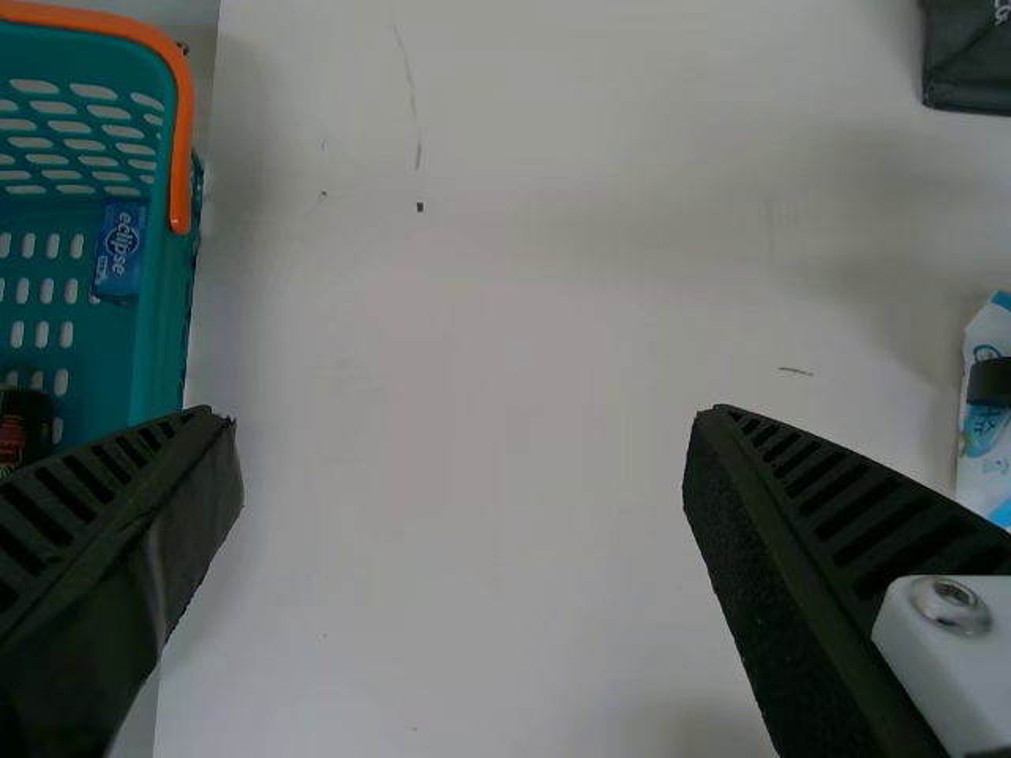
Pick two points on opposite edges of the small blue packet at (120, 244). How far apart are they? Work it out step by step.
Real size: about 8.0 cm
Edge pixels: (113, 302), (126, 201)
Size in the image = sqrt((126 - 113)^2 + (302 - 201)^2) = 102 px
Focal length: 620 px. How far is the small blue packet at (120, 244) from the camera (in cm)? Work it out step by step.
Distance = focal length * real size / size in the image = 620 * 8.0 / 102 = 48.6 cm
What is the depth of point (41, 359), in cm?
46.9
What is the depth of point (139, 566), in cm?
7.8
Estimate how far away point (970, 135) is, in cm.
42.3
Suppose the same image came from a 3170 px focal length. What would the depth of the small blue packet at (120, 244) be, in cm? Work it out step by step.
Distance = focal length * real size / size in the image = 3170 * 8.0 / 102 = 248.6 cm
